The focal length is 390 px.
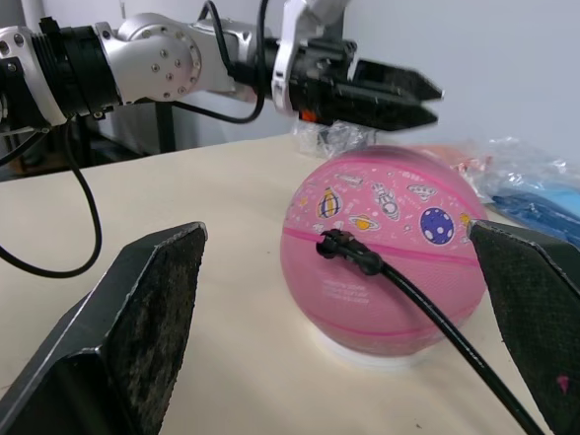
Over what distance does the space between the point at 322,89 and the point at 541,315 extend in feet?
0.757

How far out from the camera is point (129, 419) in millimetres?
62

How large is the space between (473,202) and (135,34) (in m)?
0.274

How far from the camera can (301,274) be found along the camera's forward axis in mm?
299

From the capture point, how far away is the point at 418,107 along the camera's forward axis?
0.255m

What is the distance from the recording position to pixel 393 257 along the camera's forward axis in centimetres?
26.1

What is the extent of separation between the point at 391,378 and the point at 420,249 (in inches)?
5.18

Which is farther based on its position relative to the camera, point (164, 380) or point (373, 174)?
point (373, 174)

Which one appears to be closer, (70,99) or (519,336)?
(519,336)

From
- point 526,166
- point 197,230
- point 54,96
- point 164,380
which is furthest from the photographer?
point 526,166

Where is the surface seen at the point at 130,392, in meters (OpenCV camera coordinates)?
(-0.026, 0.028, 0.062)

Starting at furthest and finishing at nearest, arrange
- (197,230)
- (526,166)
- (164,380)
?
1. (526,166)
2. (197,230)
3. (164,380)

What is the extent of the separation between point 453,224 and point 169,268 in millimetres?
233

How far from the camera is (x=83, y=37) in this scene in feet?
0.871

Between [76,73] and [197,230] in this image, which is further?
[76,73]

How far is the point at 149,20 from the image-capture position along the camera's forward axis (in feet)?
0.899

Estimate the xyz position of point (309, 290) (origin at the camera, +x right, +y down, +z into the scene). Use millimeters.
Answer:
(15, 56, 297)

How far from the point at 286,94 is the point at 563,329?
10.24 inches

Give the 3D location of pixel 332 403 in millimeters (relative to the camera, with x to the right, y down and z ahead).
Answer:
(34, 146, 303)

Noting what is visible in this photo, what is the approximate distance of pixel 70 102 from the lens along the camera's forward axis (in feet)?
0.889

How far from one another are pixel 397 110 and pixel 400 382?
221 millimetres

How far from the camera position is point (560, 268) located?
0.067 meters

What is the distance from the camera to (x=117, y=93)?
282 mm
